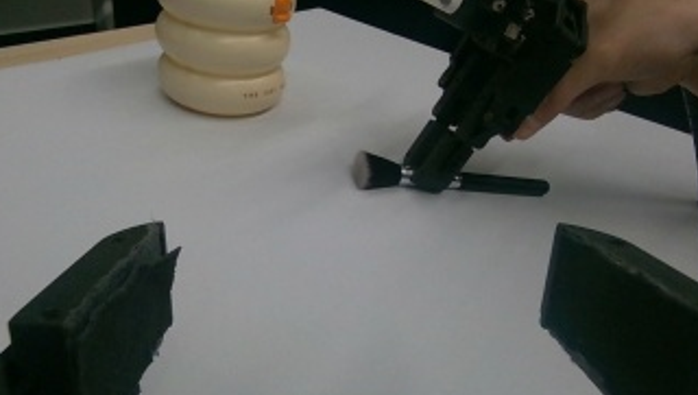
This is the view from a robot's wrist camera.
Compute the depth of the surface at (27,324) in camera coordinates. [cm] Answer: 5.8cm from the camera.
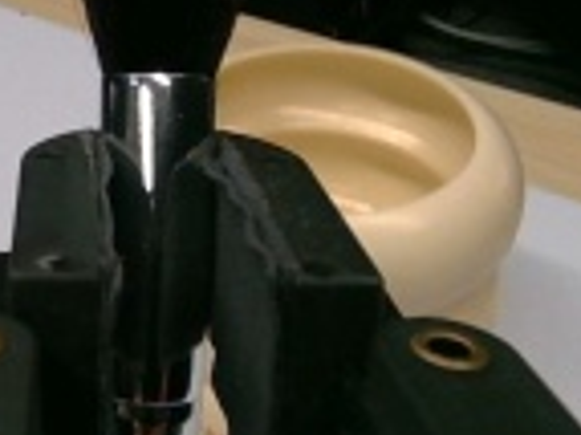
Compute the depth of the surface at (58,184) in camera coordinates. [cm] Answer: 8.0cm from the camera.
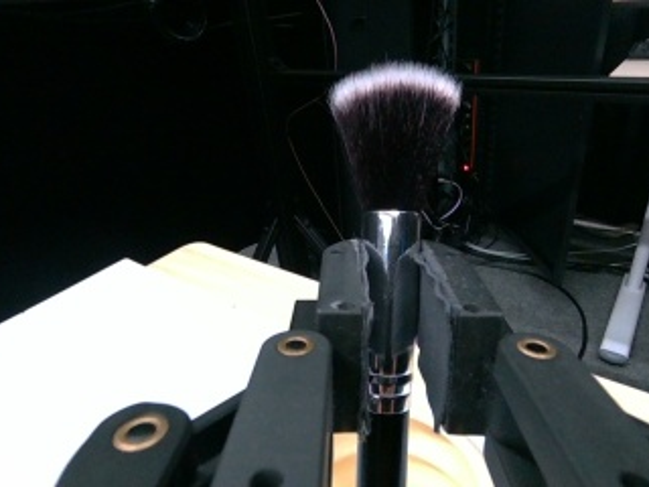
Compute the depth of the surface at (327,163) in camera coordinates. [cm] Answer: 139.9cm from the camera.
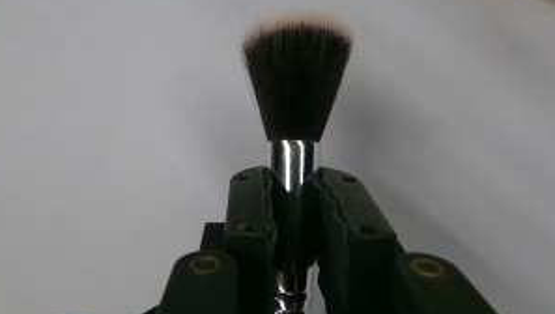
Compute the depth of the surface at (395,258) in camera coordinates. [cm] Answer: 7.0cm from the camera.
